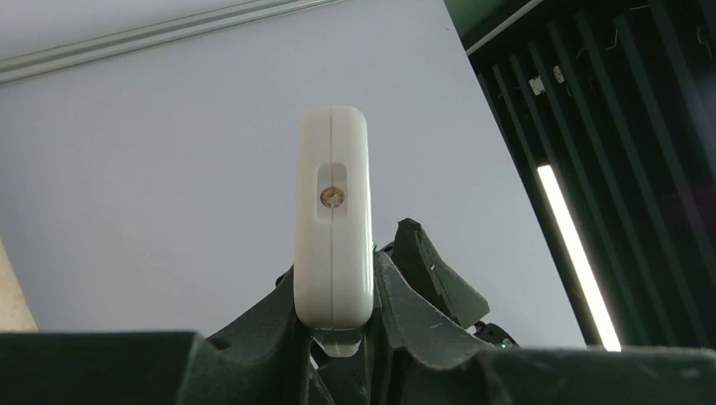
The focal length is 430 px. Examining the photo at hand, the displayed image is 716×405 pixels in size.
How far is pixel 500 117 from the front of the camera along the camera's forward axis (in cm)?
256.1

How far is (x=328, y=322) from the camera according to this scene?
3.47 inches

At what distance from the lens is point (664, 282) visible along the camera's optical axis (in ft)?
6.643

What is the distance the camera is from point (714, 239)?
1748 mm

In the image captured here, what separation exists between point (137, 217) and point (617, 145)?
2.085 m

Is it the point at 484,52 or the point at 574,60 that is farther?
the point at 484,52

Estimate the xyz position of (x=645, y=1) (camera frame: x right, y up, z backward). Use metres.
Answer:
(1.120, 0.785, -1.693)

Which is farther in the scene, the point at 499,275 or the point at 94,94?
the point at 499,275

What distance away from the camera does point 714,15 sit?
1484 mm

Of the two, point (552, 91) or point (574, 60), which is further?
point (552, 91)

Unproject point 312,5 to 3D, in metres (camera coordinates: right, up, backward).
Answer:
(-0.091, 0.393, -0.850)

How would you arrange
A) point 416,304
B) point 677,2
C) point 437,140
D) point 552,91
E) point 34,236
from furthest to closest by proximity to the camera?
point 552,91 > point 677,2 > point 437,140 > point 34,236 > point 416,304

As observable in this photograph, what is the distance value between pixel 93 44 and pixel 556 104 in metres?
2.053

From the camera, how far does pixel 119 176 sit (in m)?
0.723

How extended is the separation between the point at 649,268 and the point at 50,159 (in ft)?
7.604

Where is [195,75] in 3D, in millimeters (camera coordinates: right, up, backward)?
(-300, 234, -780)

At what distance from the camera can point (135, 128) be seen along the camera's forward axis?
0.740m

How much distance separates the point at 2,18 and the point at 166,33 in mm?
238

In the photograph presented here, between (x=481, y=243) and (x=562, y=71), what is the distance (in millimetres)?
1557

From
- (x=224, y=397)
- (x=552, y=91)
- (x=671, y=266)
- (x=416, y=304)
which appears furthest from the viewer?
(x=552, y=91)

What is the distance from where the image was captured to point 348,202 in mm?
92

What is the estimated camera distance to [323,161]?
9.5 cm
